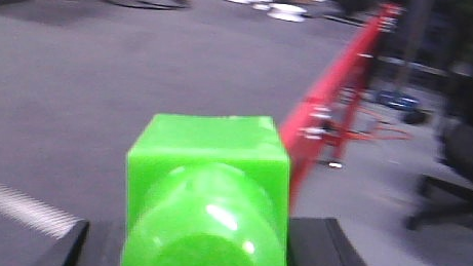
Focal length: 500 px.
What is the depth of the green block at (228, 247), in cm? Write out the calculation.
Real size ≈ 3.0 cm
Edge pixels: (124, 244), (287, 249)
Size in the image = √((287 − 124)² + (249 − 244)²) = 163 px
Depth = focal length × real size ÷ size in the image = 500 × 3.0 ÷ 163 = 9.2 cm
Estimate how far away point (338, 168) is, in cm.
250.7
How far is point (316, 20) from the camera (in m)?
1.853
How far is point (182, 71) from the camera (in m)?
1.128
